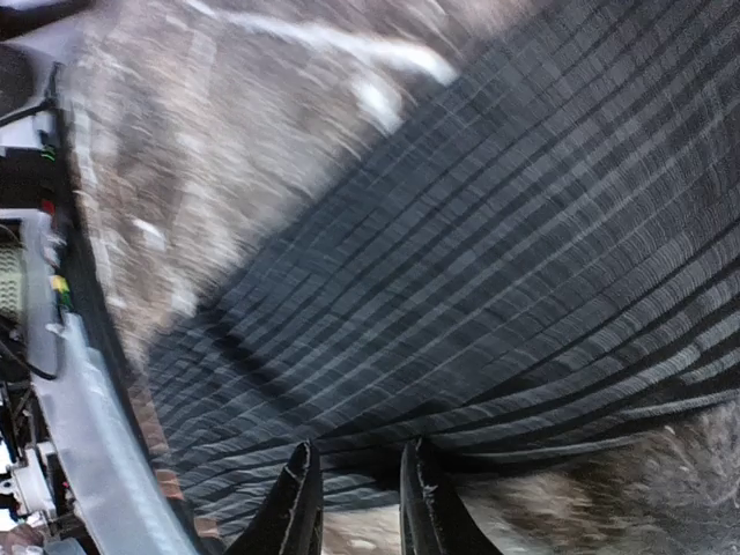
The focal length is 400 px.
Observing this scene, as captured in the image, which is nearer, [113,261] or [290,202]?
[290,202]

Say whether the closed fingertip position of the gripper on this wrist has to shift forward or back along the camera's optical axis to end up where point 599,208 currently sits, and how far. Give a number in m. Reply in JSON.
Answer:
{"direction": "back", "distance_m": 0.019}

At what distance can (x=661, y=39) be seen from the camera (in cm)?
6.0

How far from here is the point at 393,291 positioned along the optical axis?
10.6cm

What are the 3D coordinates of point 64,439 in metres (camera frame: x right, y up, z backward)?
(-0.423, -0.233, -0.426)

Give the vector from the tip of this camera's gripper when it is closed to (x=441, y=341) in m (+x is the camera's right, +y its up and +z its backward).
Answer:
(0.021, 0.035, -0.005)

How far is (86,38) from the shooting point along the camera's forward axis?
0.993 feet

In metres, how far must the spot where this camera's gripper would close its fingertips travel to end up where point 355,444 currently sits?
0.022

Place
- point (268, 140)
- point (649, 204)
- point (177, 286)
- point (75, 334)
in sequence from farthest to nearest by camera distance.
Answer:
1. point (75, 334)
2. point (177, 286)
3. point (268, 140)
4. point (649, 204)

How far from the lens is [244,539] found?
0.202 feet

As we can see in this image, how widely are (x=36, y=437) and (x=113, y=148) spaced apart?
665 millimetres

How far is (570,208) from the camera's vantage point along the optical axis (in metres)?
0.078

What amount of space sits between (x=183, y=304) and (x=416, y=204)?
123 mm

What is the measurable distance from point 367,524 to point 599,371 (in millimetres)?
91

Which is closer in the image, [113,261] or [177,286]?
[177,286]

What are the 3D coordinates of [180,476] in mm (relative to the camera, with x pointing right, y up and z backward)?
(-103, -115, -193)

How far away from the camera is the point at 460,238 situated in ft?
0.309

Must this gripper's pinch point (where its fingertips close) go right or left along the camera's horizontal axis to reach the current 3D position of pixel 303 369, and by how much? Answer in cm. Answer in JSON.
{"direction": "left", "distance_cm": 1.9}

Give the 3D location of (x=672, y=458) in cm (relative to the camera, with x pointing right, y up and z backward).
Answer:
(7.2, -4.2, -6.5)

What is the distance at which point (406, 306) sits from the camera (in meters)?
0.104

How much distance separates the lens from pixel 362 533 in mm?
118

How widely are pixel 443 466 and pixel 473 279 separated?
0.052 m

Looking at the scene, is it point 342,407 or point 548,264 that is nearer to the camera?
point 548,264

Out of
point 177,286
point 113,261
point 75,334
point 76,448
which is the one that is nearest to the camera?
point 177,286

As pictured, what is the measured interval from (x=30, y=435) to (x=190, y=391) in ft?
2.400

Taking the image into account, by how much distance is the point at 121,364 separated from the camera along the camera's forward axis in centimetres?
23.0

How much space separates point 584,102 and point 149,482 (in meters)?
0.303
